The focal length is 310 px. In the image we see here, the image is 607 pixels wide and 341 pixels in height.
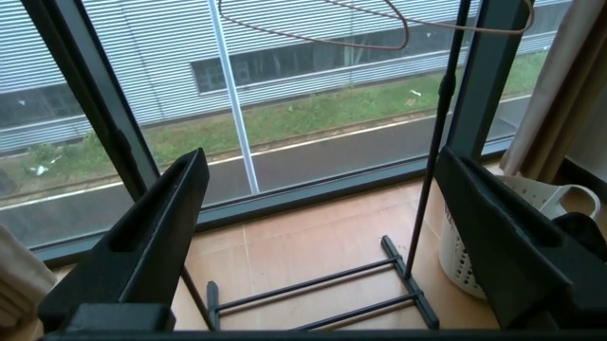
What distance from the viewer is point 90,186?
1268 millimetres

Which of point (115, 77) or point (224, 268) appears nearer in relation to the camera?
point (115, 77)

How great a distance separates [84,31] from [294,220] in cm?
106.1

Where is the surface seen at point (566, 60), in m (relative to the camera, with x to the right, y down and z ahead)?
(1.042, -0.423, 1.193)

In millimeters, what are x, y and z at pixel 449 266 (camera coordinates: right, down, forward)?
(563, 367, 1154)

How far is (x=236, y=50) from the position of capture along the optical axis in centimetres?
111.4

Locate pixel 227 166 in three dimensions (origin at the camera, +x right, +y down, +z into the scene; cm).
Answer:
(-31.8, -1.3, 138.0)

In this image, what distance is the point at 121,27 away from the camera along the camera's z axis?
98.9 cm

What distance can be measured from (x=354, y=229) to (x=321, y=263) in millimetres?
235

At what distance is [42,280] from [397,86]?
1607mm

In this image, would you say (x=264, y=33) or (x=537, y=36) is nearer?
(x=264, y=33)

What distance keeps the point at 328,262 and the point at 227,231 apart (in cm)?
50.0

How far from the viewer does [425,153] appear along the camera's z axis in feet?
5.41

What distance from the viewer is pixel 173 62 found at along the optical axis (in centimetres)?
108.4

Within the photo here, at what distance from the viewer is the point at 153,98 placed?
3.741ft

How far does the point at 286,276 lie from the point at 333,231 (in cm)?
30.0

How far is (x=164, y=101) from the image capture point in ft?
3.79

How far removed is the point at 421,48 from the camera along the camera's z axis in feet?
4.24

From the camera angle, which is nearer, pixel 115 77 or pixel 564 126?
pixel 115 77

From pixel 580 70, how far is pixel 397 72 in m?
0.70

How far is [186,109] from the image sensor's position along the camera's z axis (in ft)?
3.91
